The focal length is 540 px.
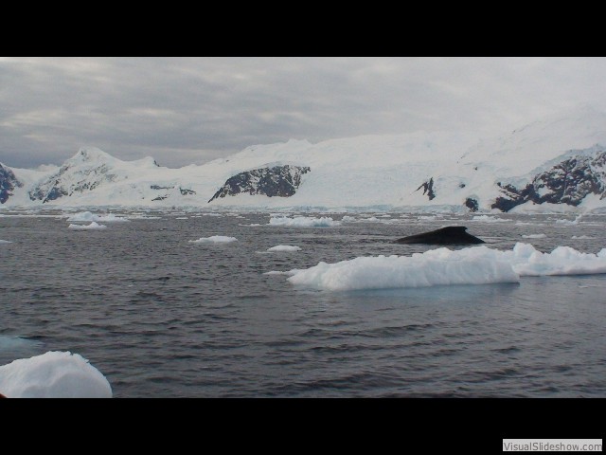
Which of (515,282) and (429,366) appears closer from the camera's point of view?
(429,366)

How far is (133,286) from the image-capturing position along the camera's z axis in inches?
727

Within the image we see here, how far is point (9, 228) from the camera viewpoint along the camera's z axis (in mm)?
53594

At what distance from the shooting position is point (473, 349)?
1034 centimetres

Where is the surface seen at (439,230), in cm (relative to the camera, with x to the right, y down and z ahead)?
(866, 21, 3444)

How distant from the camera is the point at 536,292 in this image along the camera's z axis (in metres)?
16.6

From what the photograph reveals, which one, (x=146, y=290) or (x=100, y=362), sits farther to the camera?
(x=146, y=290)

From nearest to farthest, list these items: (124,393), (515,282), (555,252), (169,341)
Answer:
(124,393)
(169,341)
(515,282)
(555,252)

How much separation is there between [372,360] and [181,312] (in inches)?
246

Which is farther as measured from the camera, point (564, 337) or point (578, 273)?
point (578, 273)

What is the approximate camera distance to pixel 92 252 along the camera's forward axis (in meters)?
29.4

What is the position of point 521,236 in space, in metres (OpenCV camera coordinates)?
(16.91, 0.70, 42.16)

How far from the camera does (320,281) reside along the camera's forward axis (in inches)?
690

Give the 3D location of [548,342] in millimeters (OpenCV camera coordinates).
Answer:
(4889, 2289, 10828)

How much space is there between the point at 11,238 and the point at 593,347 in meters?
40.1

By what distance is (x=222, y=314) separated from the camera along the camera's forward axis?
1369 centimetres

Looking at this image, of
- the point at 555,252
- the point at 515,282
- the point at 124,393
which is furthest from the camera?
the point at 555,252

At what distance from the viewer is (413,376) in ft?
28.4

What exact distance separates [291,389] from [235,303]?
7185mm

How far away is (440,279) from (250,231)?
33652 millimetres

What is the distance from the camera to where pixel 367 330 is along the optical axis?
38.1 ft

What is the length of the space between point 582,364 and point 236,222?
63917 mm

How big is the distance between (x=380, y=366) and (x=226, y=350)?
9.68ft
